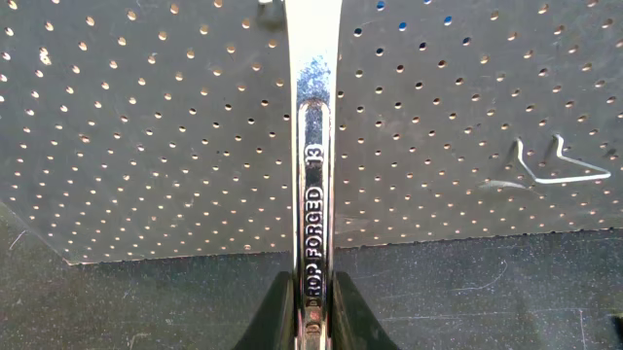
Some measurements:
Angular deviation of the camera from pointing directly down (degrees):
39
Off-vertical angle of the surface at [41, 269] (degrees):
90
